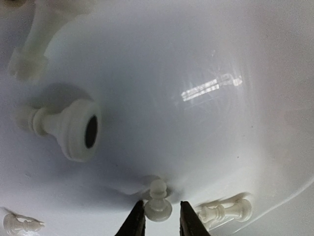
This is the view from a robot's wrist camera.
Estimate how far from the lens the white pawn located at x=158, y=205 is.
(A) 0.7in
(B) 3.2in
(C) 1.5in
(D) 0.3in
B
Estimate how far from the lens the spot at x=97, y=107 is.
(A) 1.0in
(B) 2.0in
(C) 0.5in
(D) 4.1in
B
Estimate how far from the lens the spot at x=264, y=89 is.
(A) 4.0in
(B) 6.9in
(C) 1.4in
(D) 2.4in
D
Estimate how far from the lens the spot at x=267, y=143 is.
(A) 13.9in
(B) 3.1in
(C) 6.6in
B
Estimate how far from the lens the spot at x=57, y=210 is.
(A) 3.4in
(B) 5.6in
(C) 15.5in
(D) 9.3in
A
